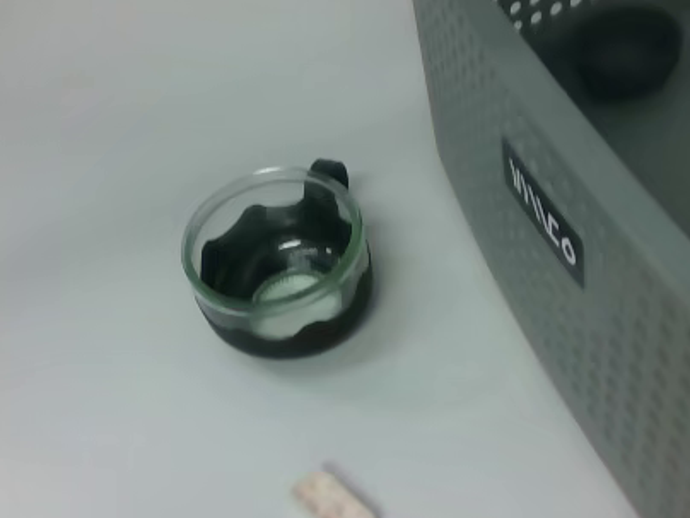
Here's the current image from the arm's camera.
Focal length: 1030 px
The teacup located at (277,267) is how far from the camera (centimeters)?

roughly 44.8cm

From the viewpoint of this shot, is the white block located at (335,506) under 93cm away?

yes

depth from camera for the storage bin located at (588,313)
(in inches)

roughly 12.5in

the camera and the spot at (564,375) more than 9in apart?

yes

